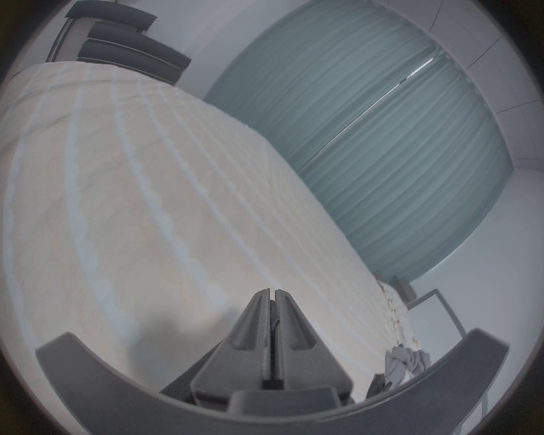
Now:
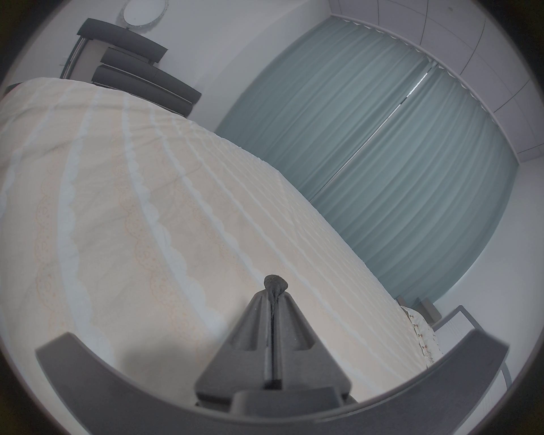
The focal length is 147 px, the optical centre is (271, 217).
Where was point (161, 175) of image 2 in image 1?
[146, 137]
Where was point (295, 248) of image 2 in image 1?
[266, 206]
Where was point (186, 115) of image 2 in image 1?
[174, 82]
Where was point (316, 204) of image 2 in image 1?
[304, 174]
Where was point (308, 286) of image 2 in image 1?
[273, 237]
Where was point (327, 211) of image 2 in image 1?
[315, 182]
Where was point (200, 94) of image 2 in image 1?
[189, 60]
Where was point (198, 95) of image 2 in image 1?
[188, 60]
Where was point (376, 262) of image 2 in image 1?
[358, 235]
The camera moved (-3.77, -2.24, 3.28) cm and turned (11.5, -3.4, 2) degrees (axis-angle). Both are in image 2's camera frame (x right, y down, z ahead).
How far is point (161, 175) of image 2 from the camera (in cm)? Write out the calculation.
Match in image 1: (146, 137)
Lens distortion: too large to triangulate
Depth: about 16.0 cm
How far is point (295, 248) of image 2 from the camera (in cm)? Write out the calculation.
Match in image 1: (266, 206)
Lens distortion: small
Corrected for the turn = (266, 206) rotated by (-11.5, 3.4, -2) degrees = (275, 236)
Shift in x = 275 - 295 = -20 px
Pixels from centre = 275 - 271 = 4 px
Depth = (focal length * move right - pixels from centre * move ahead) / shift = (147 * (-3.77) - 4 * 3.28) / (-20) = (-554.19 - 13.12) / (-20) = -567.31 / (-20) = 28.4 cm
